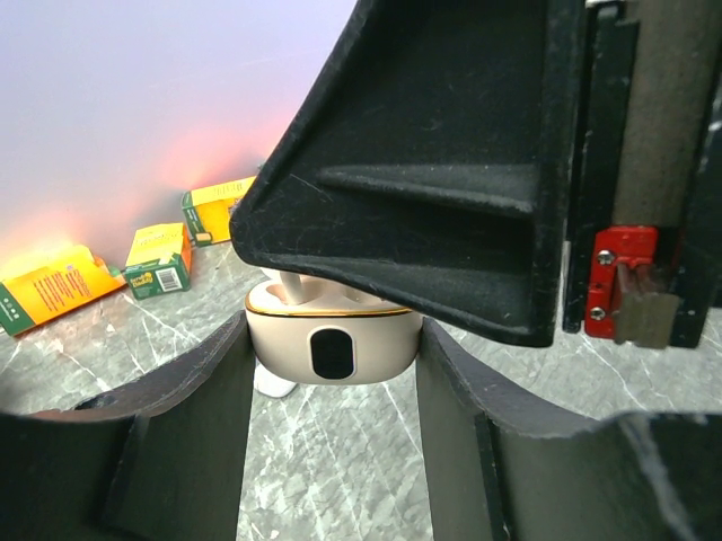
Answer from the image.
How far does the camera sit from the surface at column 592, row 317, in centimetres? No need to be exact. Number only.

7

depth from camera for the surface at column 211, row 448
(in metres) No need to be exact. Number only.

0.09

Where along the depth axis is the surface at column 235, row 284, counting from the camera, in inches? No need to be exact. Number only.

24

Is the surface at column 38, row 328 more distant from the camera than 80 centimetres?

no

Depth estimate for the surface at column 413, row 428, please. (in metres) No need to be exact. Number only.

0.42

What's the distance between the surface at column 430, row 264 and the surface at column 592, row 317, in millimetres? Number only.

32

